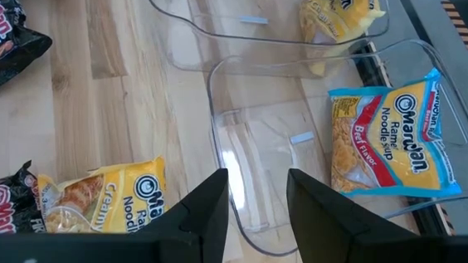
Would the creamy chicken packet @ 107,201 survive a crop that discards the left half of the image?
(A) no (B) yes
A
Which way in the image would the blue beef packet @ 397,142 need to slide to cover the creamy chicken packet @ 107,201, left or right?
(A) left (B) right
A
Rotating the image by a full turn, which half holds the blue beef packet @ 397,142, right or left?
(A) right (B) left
A
